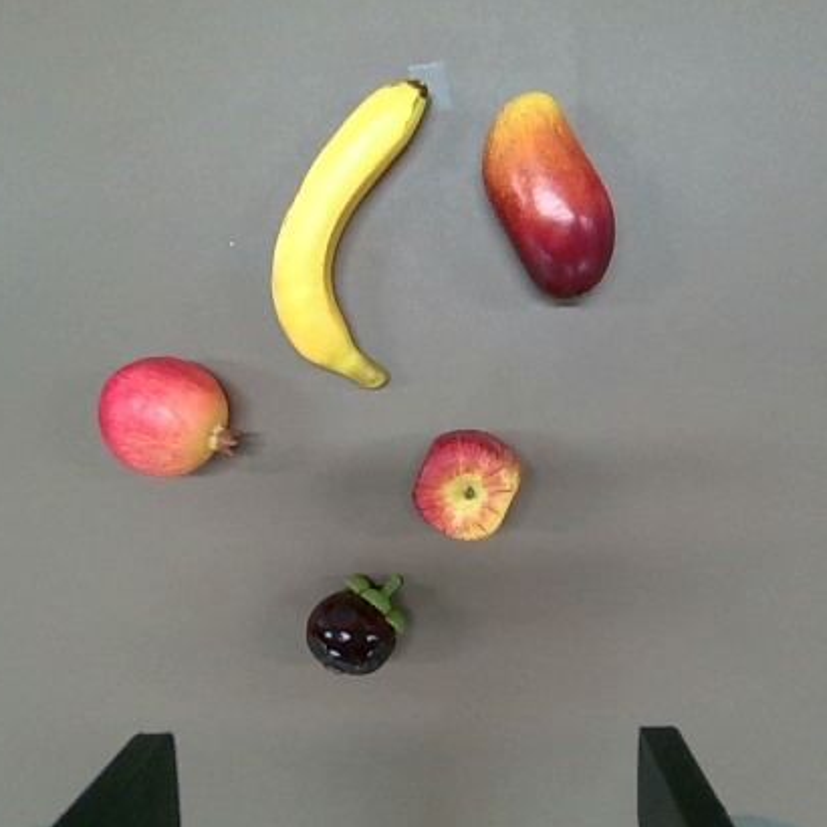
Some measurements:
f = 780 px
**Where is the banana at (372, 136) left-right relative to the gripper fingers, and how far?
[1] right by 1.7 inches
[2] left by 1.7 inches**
[2] left by 1.7 inches

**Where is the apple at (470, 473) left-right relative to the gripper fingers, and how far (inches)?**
Right by 0.6 inches

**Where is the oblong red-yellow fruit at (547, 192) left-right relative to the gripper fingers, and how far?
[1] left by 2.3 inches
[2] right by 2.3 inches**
[2] right by 2.3 inches

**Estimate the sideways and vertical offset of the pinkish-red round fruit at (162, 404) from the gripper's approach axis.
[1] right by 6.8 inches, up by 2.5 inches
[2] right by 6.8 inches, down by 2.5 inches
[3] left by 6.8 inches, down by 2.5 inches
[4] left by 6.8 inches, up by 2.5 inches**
[4] left by 6.8 inches, up by 2.5 inches

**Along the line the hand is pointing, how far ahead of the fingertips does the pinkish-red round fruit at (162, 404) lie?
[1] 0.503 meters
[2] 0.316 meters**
[2] 0.316 meters

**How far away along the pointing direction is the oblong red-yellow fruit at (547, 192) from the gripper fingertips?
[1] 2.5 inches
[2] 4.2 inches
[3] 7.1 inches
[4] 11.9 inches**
[4] 11.9 inches

